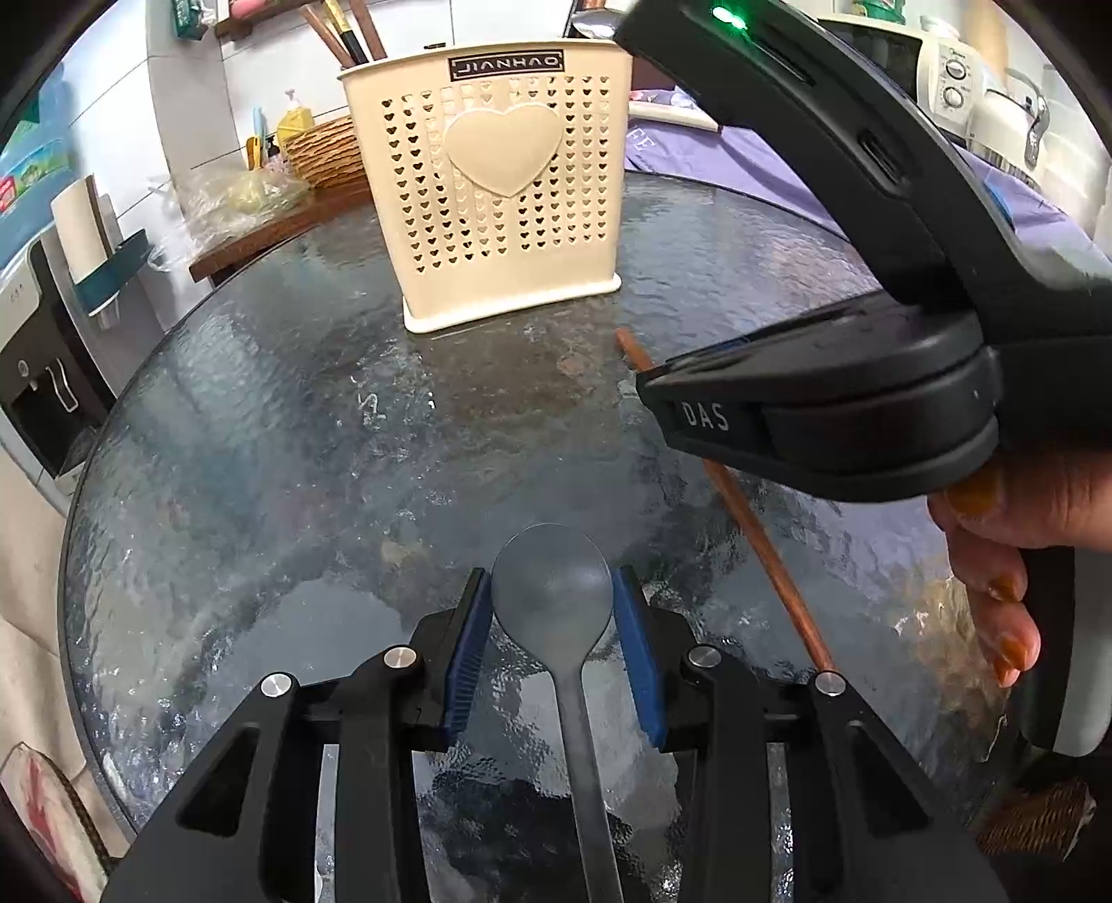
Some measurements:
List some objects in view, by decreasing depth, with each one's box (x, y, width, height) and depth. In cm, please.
1. wicker basket: [285, 115, 81, 73]; 50.7 cm
2. cream plastic basket: [340, 40, 291, 293]; 16.9 cm

